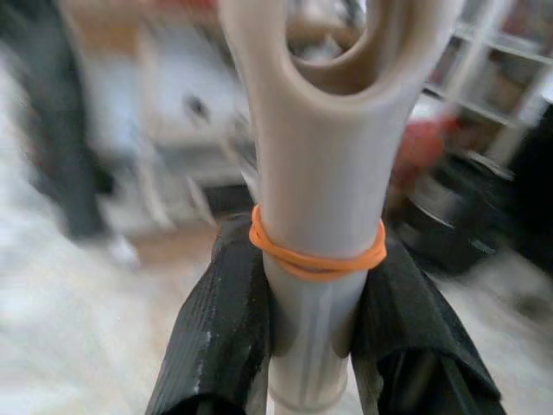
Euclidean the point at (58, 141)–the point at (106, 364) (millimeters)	564
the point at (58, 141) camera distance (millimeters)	895
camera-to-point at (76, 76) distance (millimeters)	871
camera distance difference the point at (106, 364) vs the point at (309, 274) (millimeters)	776
